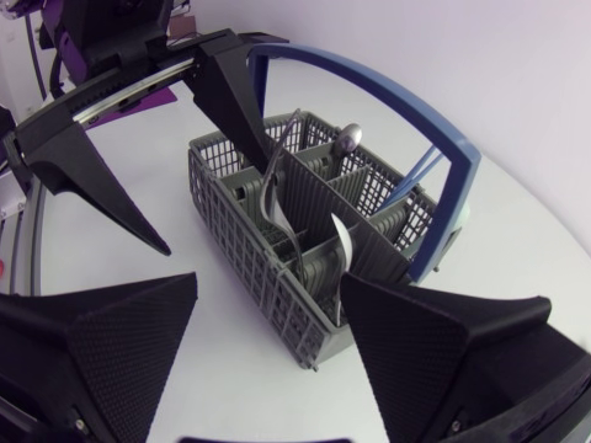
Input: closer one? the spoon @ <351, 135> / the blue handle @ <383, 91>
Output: The blue handle
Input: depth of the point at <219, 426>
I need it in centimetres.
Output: Around 18.5 cm
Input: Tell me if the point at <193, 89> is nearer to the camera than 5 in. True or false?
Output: False
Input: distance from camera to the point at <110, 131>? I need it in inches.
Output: Around 18.8 in
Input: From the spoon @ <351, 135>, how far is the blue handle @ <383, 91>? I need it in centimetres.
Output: Around 13.7 cm
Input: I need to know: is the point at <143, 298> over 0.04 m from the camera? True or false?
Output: True
